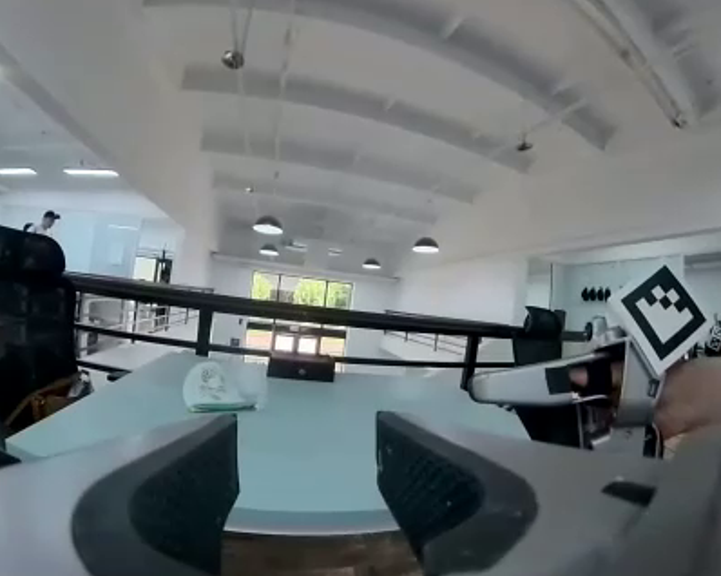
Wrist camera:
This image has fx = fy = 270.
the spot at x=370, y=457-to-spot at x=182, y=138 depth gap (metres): 2.96
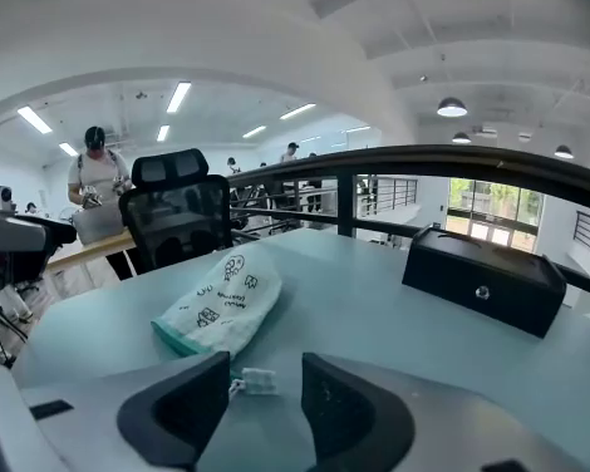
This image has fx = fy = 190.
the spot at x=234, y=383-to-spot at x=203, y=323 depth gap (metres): 0.06
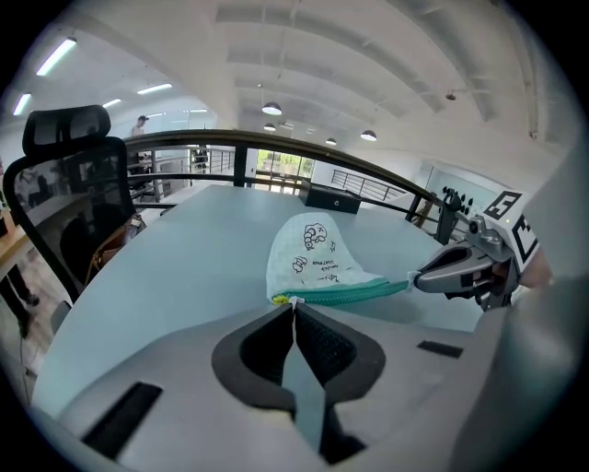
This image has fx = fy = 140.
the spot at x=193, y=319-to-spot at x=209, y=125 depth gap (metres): 3.44
